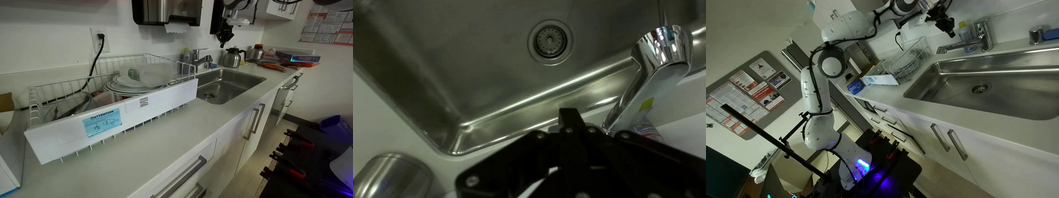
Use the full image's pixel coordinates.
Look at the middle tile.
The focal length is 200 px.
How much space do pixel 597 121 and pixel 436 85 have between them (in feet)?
1.401

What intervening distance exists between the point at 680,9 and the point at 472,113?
588 millimetres

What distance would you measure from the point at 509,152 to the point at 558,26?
1.461 ft

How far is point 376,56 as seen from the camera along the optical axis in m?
0.439

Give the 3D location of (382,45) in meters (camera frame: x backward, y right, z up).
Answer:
(-0.460, -0.337, 0.125)

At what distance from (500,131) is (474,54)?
215 mm

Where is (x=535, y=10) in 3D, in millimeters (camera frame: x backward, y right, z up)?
(-472, 11, 208)

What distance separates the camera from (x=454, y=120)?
58.5 cm

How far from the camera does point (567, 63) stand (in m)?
0.539

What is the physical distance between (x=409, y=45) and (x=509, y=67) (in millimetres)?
252

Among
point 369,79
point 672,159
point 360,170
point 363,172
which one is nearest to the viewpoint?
point 672,159

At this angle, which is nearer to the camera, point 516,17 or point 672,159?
point 672,159

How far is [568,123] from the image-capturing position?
0.456 ft

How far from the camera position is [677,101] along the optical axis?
437 mm

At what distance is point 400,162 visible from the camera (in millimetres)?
484

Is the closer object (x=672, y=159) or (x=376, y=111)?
(x=672, y=159)

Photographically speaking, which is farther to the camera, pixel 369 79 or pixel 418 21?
pixel 418 21

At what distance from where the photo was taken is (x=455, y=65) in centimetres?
54.1

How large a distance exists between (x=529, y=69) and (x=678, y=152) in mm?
465

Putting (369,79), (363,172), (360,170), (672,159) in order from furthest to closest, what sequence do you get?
(360,170)
(363,172)
(369,79)
(672,159)

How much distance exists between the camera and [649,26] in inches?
19.16

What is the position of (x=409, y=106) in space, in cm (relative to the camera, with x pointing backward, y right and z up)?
(-47.5, -28.5, -1.6)

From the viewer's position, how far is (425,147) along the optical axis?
0.488m
